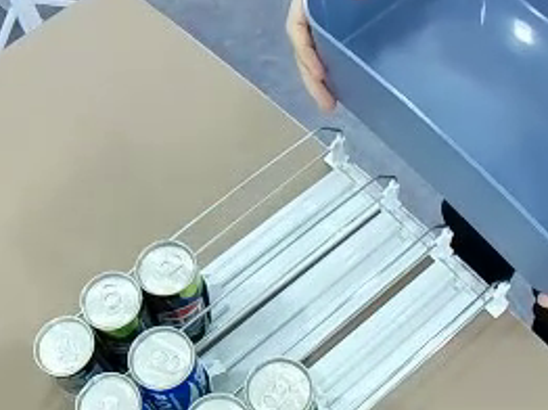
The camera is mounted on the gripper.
Distance of the point at (128, 216) from the lens, in inches?
Answer: Maybe 31.1 inches.
Please report the distance between the lens and the point at (356, 141). (Unit: inches)
Answer: I'd estimate 76.3 inches.
At what distance from the camera does the point at (17, 229) appear, in inches?
Answer: Close to 31.1 inches.
camera distance: the point at (440, 262) less than the point at (450, 172)? Return a boolean.
Answer: False
Of the point at (431, 402) and the point at (500, 137), which one is farther from the camera?
Answer: The point at (431, 402) is the farther one.
